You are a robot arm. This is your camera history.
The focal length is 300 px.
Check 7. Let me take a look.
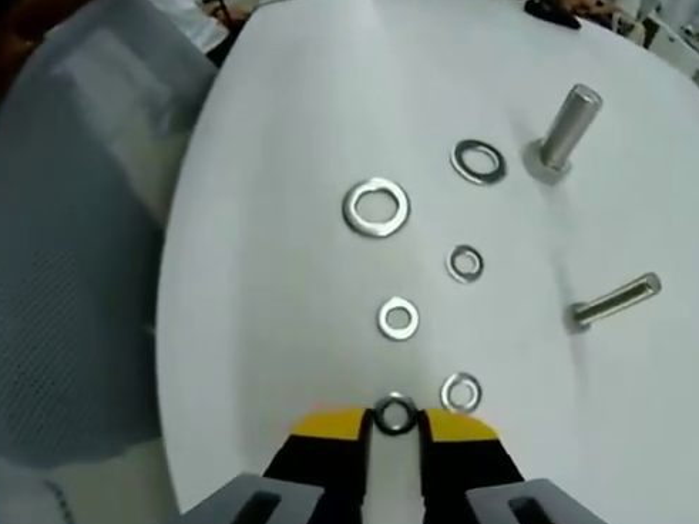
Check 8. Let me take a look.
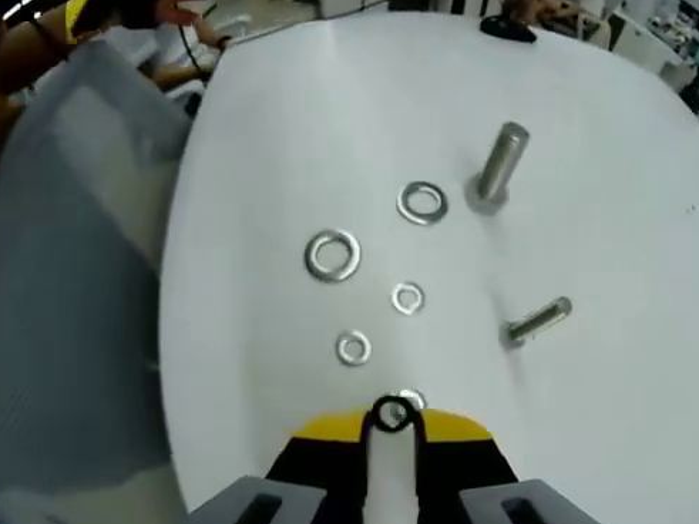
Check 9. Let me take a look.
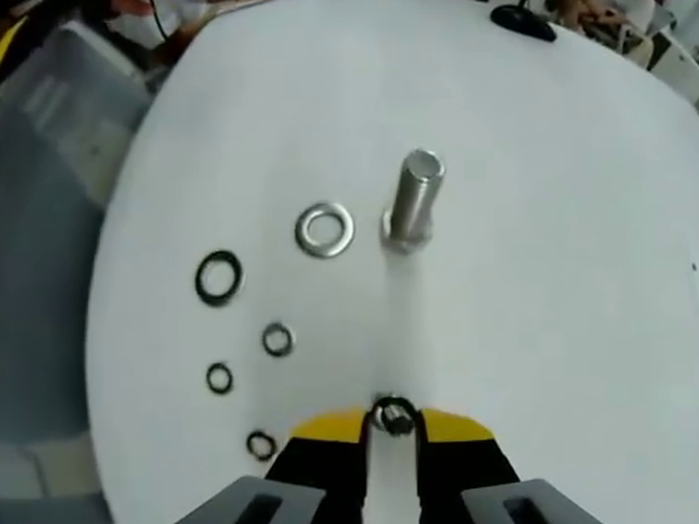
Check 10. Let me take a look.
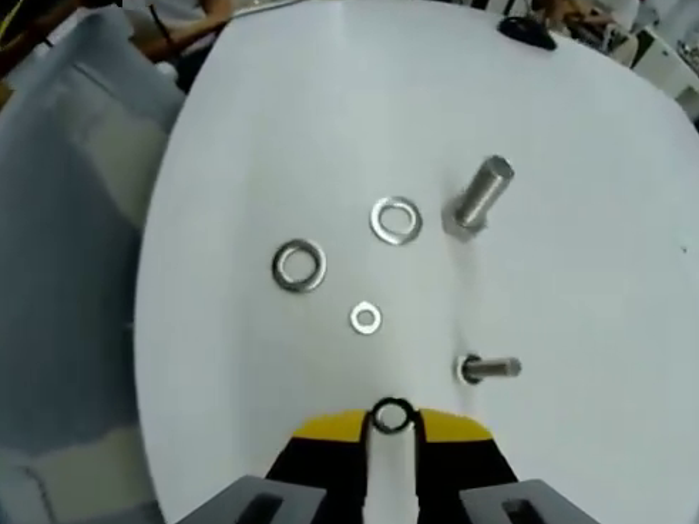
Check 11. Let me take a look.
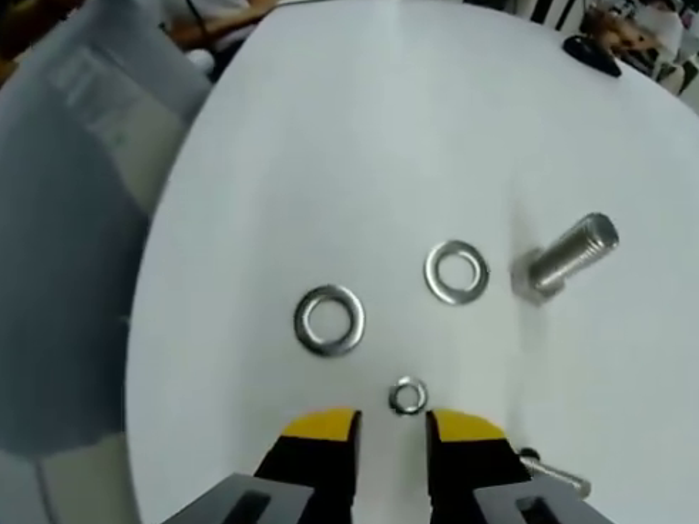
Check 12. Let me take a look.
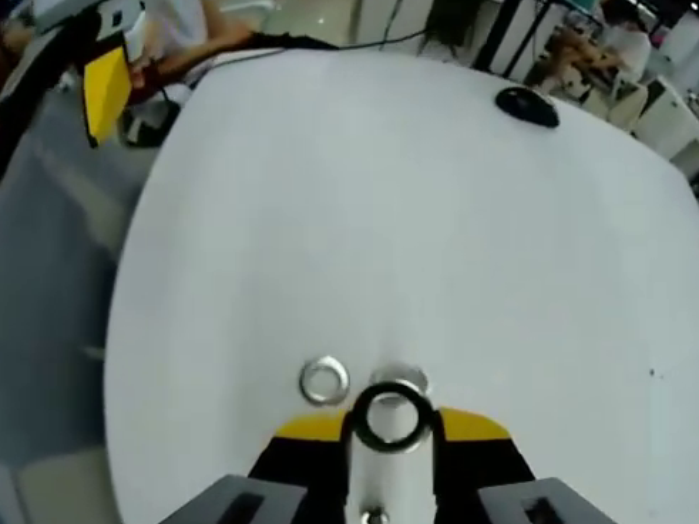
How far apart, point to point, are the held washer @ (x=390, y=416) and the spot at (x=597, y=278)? About 27.0 cm.
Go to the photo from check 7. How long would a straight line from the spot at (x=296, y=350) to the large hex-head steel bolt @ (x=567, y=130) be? Around 18.2 cm, point to point.
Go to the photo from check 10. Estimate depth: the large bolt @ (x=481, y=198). Estimated at 16.2 cm.
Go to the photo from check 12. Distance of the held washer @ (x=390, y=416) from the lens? Approximately 19.6 cm.
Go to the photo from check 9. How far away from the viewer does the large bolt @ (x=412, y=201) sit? Estimated at 13.4 cm.
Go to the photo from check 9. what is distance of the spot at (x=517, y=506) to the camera Around 4.4 cm.
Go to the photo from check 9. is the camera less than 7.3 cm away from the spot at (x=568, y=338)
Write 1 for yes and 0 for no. 0
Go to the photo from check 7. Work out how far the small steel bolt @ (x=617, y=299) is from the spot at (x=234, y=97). My estimate is 28.9 cm.
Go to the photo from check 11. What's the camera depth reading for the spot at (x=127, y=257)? About 17.2 cm.
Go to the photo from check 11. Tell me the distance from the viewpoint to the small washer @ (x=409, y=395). It's roughly 13.2 cm from the lens.
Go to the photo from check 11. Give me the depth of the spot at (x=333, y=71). Looks like 22.7 cm.
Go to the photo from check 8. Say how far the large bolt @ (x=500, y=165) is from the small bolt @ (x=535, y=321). Somewhere around 9.6 cm.
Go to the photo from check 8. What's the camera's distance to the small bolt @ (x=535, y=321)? The small bolt @ (x=535, y=321) sits about 12.5 cm away.
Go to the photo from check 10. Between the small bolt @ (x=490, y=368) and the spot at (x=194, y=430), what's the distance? Looks like 18.3 cm.
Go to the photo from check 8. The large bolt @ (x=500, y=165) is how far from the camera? 16.2 cm.
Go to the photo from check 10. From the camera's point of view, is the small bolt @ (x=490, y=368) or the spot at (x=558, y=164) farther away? The spot at (x=558, y=164), by depth.
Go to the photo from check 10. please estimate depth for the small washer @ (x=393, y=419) About 15.9 cm.
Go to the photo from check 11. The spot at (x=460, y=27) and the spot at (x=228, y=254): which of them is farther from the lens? That's the spot at (x=460, y=27).
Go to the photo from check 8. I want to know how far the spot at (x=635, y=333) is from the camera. The depth is 14.4 cm.
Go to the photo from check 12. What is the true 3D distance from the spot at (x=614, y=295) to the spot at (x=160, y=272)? Looks like 46.9 cm.
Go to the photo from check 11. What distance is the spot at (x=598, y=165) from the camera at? It's about 18.2 cm away.
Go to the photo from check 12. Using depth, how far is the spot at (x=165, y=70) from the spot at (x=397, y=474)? Roughly 81.3 cm.
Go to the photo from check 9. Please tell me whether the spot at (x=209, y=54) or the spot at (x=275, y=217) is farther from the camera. The spot at (x=209, y=54), it's more distant.
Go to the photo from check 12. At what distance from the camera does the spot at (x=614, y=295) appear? Estimated at 24.7 cm.
